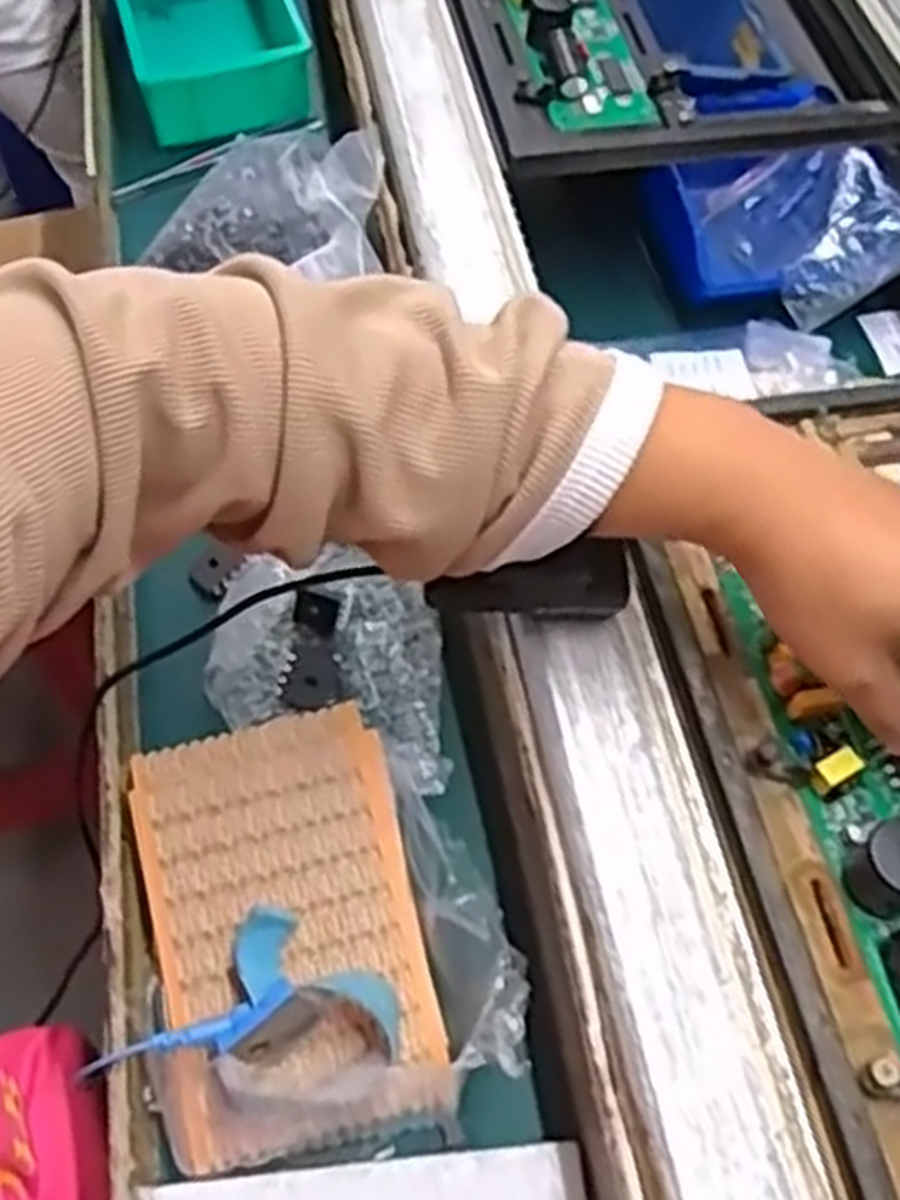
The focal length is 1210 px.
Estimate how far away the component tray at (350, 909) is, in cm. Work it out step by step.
Edges: (229, 732), (320, 1147)
Actual size ≈ 14.3 cm
Size in pixels = √((320 − 229)² + (1147 − 732)²) = 425 px
Depth = focal length × actual size ÷ size in pixels = 1210 × 14.3 ÷ 425 = 40.7 cm
